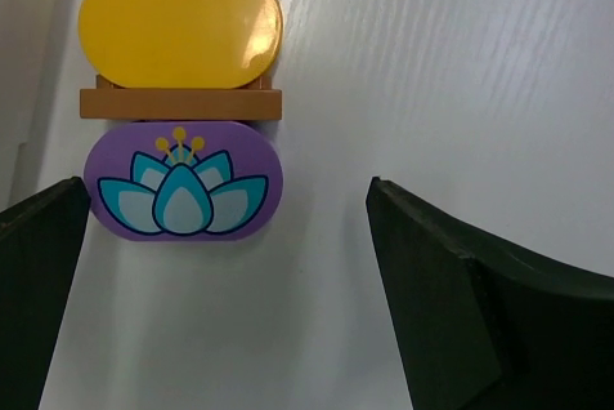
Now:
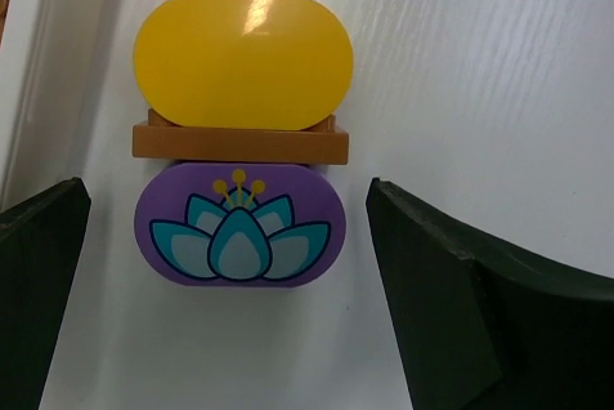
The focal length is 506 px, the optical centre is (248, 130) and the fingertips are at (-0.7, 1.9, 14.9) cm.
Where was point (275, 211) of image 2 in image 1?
[214, 166]
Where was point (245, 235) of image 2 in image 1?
[187, 190]
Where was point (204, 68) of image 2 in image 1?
[144, 33]
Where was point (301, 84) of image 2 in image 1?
[234, 45]
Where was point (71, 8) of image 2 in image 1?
out of view
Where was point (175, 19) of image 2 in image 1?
out of view
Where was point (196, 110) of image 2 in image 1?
[138, 72]
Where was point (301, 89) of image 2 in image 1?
[234, 50]
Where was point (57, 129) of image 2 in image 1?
[13, 96]
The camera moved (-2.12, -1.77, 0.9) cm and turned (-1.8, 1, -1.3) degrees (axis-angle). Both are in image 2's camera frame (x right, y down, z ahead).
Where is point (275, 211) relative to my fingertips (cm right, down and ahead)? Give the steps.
Same point in image 1: (214, 166)
Lens distortion: small
With the camera's turn undone = (214, 166) rotated by (1.8, -1, 1.3) degrees = (205, 149)
Disparity in x = 205 - 275 = -70 px
Pixels from centre = 205 - 248 = -43 px
Depth = (focal length * move right - pixels from centre * move ahead) / disparity = (506 * (-2.12) - (-43) * 0.9) / (-70) = (-1072.72 - (-38.7)) / (-70) = -1034.02 / (-70) = 14.8 cm
Right of the camera = (x - centre x) * depth / focal length = (275 - 248) * 14.8 / 506 = 0.8 cm
Down from the camera = (y - centre y) * depth / focal length = (211 - 130) * 14.8 / 506 = 2.4 cm
Offset = (right, down, depth) - fingertips = (0.8, 2.4, 14.8) - (-0.7, 1.9, 14.9) = (1.5, 0.5, -0.1) cm
If I closed now, would that point be between the fingertips? yes
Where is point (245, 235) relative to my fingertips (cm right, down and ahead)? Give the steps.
Same point in image 1: (187, 190)
Lens distortion: small
With the camera's turn undone = (187, 190) rotated by (1.8, -1, 1.3) degrees = (177, 173)
Disparity in x = 177 - 245 = -68 px
Pixels from centre = 177 - 248 = -71 px
Depth = (focal length * move right - pixels from centre * move ahead) / disparity = (506 * (-2.12) - (-71) * 0.9) / (-68) = (-1072.72 - (-63.9)) / (-68) = -1008.82 / (-68) = 14.8 cm
Right of the camera = (x - centre x) * depth / focal length = (245 - 248) * 14.8 / 506 = -0.1 cm
Down from the camera = (y - centre y) * depth / focal length = (235 - 130) * 14.8 / 506 = 3.1 cm
Offset = (right, down, depth) - fingertips = (-0.1, 3.1, 14.8) - (-0.7, 1.9, 14.9) = (0.6, 1.2, -0.1) cm
If I closed now, would that point be between the fingertips? yes
